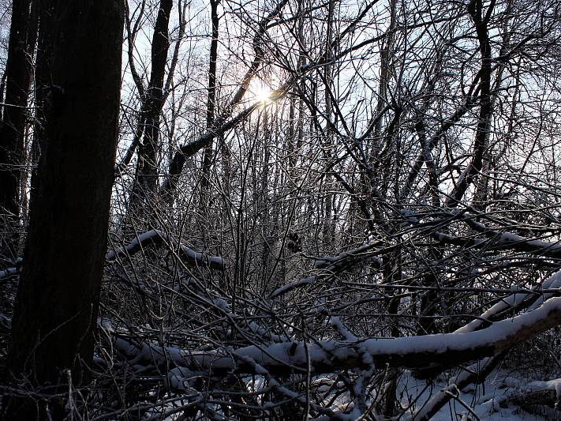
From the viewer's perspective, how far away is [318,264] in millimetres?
4346

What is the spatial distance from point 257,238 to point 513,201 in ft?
9.49

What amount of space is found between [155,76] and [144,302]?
7732 mm

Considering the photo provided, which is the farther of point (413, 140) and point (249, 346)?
point (413, 140)

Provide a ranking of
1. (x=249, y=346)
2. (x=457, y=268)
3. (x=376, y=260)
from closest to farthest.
(x=249, y=346), (x=457, y=268), (x=376, y=260)

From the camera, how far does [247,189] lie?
16.9 ft

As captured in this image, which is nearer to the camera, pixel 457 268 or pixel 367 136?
pixel 457 268

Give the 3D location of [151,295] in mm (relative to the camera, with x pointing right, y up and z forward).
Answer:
(-902, -594, 3705)

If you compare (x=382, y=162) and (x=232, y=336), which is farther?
(x=382, y=162)

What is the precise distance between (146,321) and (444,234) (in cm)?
238

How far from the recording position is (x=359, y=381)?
110 inches

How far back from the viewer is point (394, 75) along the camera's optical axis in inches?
197

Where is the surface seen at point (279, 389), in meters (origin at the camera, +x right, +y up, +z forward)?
(0.00, -0.92, 2.76)

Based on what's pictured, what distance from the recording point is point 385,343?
3.00 meters

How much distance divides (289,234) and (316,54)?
189 centimetres

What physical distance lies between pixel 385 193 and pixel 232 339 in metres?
2.19

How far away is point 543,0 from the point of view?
5.33 metres

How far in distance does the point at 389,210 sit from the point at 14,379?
3.10 metres

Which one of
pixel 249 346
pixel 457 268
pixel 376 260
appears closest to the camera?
pixel 249 346

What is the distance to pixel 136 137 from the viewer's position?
516 centimetres

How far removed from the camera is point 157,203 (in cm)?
474

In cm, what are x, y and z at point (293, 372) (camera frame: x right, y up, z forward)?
(7, -89, 294)

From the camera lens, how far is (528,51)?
18.0ft
